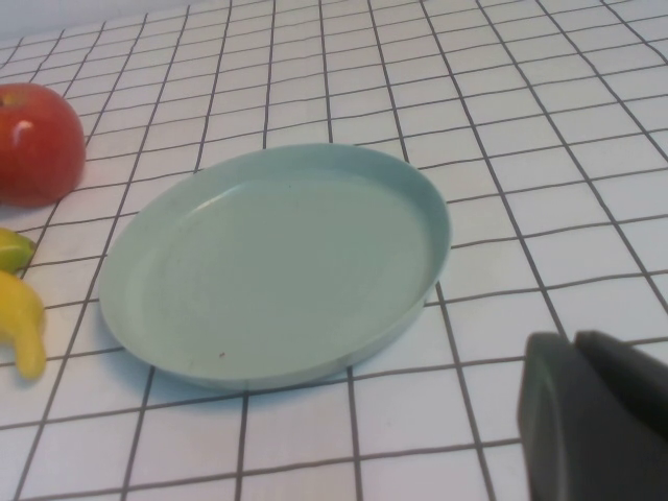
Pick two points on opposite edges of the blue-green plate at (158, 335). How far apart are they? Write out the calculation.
True size: about 19.6 cm
Edges: (101, 307), (450, 229)
Apparent size = sqrt((450 - 101)^2 + (307 - 229)^2) = 358 px
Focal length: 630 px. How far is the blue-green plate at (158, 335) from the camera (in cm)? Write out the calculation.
Depth = focal length * true size / apparent size = 630 * 19.6 / 358 = 34.5 cm
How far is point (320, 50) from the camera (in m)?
0.598
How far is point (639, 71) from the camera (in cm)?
48.6
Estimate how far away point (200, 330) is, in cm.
34.2
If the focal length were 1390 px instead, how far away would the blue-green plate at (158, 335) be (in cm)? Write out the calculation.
Depth = focal length * true size / apparent size = 1390 * 19.6 / 358 = 76.1 cm
